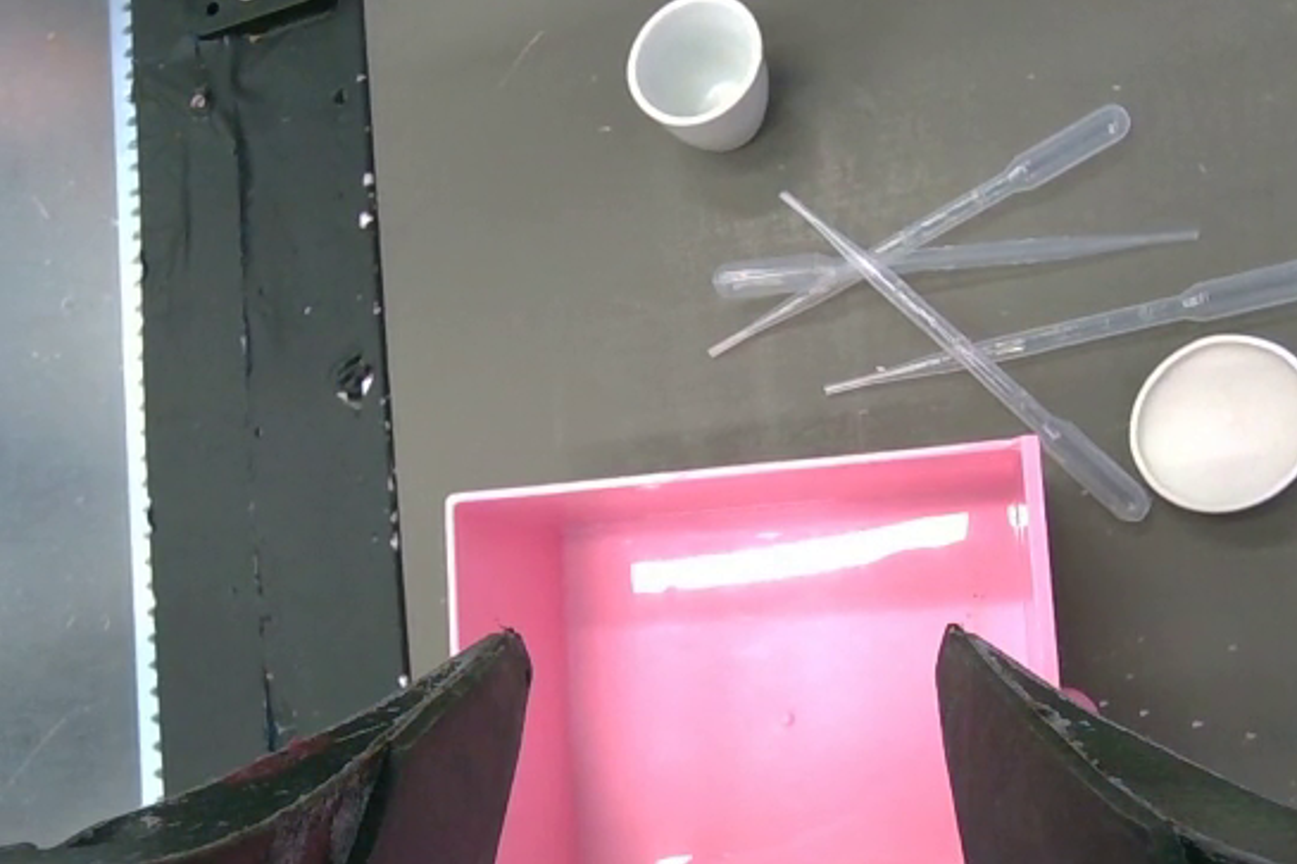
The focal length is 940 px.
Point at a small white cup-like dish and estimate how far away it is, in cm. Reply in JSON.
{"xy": [1226, 412], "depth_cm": 27.6}
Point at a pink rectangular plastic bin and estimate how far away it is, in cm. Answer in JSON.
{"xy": [731, 860], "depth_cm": 31.2}
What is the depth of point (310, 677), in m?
0.36
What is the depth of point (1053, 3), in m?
0.31
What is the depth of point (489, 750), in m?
0.13
